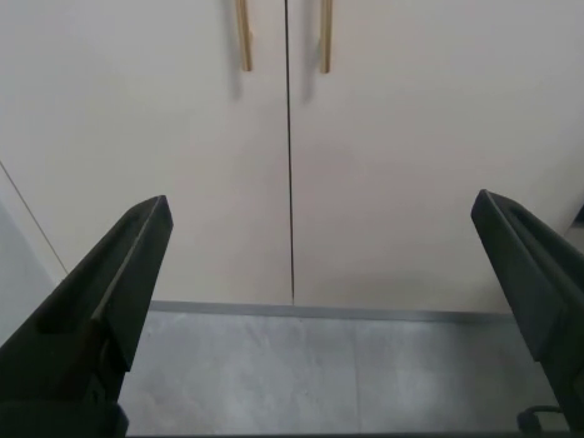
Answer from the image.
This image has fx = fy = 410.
Find which of the surface at (226, 359) and the surface at (40, 108) lies farther from the camera.
the surface at (226, 359)
Give me the direct distance from the surface at (528, 90) to the cupboard doors @ (395, 145). Use cm.
about 14.5 cm
Let me know the depth of the surface at (373, 127). Use cm.
about 45.7 cm
